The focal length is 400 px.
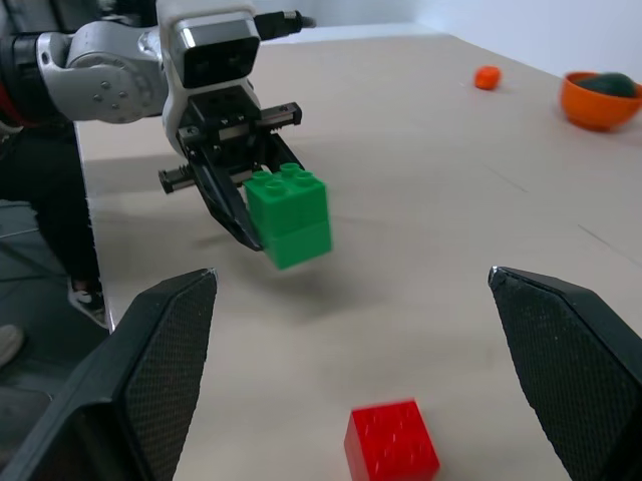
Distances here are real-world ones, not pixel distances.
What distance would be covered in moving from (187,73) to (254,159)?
0.068 m

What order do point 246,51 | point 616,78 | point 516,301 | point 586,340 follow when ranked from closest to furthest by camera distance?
point 586,340, point 516,301, point 246,51, point 616,78

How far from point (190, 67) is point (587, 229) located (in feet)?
1.107

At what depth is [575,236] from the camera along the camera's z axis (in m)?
0.333

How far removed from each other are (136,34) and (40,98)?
78 mm

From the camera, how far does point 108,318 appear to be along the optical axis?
0.825 ft

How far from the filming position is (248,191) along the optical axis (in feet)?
0.661

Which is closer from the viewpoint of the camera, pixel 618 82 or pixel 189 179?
pixel 189 179

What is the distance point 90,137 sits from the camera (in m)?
0.431

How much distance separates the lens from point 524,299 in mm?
86

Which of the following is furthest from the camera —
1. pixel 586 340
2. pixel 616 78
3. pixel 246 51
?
pixel 616 78

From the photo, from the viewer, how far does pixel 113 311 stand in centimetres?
25.2

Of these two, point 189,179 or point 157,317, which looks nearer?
point 157,317

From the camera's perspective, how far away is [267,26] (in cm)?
22.3

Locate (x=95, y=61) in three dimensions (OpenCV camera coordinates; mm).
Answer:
(-144, -115, 256)

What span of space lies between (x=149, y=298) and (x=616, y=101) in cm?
61.3

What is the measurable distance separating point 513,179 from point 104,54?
1.219 ft

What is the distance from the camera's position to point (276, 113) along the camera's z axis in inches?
9.90

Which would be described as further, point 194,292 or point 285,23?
point 285,23

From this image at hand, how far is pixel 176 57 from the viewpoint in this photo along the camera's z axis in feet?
0.679

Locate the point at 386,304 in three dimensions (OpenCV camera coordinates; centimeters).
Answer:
(4.5, 4.3, 26.2)

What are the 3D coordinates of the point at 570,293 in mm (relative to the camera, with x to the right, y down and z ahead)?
(48, 11, 76)
